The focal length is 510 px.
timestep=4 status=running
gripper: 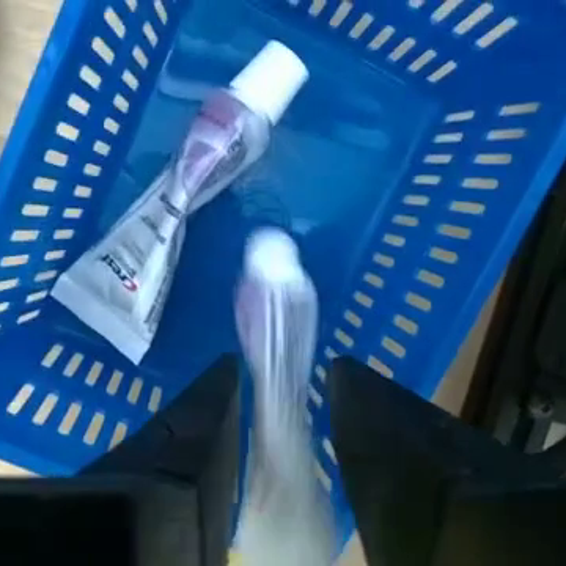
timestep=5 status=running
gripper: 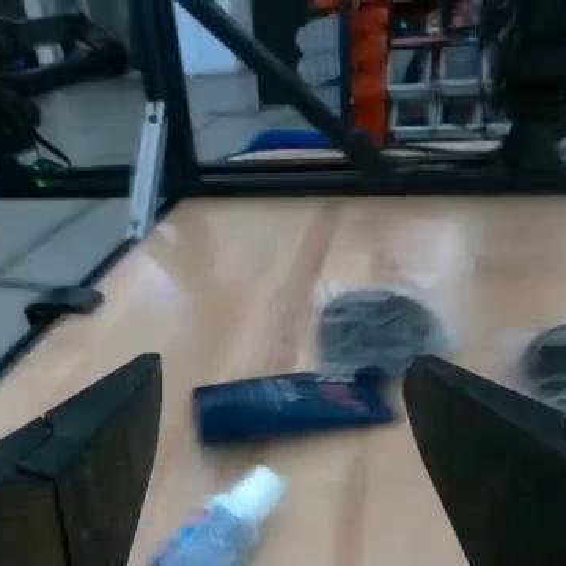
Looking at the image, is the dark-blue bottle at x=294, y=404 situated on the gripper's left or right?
right
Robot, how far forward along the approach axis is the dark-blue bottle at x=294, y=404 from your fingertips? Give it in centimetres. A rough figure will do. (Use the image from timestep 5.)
12 cm
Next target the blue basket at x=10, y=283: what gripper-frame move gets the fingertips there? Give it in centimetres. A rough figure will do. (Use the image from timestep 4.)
left by 7 cm; up by 1 cm; forward by 3 cm
